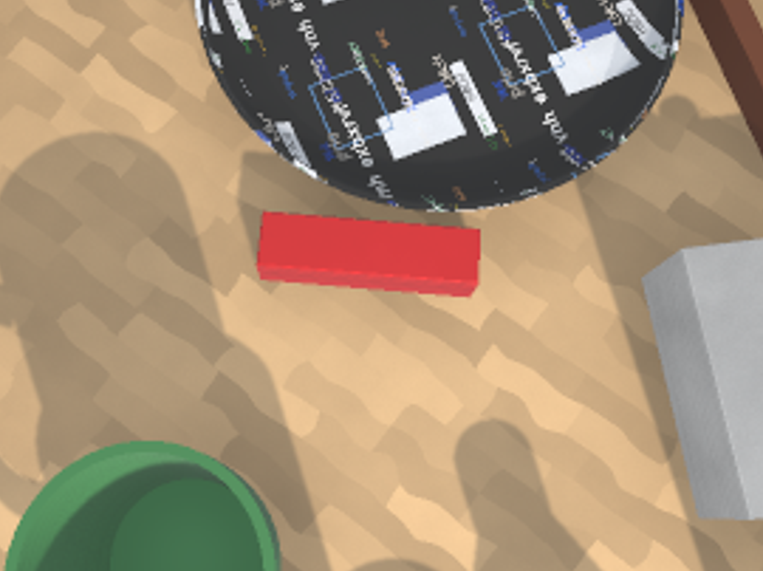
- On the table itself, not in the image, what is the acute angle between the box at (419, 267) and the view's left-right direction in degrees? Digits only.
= 4
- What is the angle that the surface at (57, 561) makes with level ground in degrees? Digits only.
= 87
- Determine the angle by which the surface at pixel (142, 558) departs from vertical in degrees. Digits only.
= 90
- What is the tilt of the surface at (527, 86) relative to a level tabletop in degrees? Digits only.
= 0
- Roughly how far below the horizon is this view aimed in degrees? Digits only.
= 74
